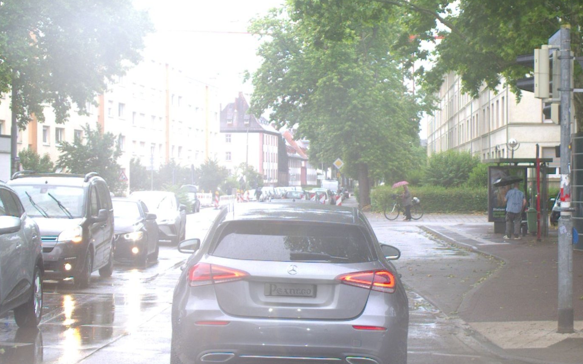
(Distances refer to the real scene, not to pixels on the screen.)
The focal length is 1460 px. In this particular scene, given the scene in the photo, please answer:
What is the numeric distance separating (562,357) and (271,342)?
5.18m

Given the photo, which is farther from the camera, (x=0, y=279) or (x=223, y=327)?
(x=0, y=279)

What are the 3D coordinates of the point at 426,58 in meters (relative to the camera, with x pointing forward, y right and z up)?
(45.94, 4.26, 3.86)

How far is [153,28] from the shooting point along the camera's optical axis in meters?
60.5

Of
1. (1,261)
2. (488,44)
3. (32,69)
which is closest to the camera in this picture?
(1,261)

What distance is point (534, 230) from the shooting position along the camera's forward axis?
4601cm

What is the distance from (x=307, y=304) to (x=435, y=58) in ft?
119

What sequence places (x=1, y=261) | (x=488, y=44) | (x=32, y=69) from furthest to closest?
(x=32, y=69)
(x=488, y=44)
(x=1, y=261)

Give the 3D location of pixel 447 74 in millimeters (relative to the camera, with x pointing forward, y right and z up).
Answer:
(49053, 5262, 3606)

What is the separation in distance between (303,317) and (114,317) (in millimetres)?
1308

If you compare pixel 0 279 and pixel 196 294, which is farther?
pixel 0 279

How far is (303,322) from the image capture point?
10.2 meters

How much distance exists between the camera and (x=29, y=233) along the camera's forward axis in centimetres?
1388

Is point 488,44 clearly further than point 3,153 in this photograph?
No

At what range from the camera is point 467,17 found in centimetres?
4310

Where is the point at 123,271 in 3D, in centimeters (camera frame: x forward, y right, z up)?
(1012, -117, -62)

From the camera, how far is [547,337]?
53.7 feet

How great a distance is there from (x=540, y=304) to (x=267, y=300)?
10702mm

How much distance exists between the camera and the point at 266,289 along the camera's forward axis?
33.2ft

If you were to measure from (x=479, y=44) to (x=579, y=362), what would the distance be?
29624mm

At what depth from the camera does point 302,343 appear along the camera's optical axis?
10.1 m

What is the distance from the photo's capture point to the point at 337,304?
10179 mm

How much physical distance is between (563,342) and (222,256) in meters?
6.72
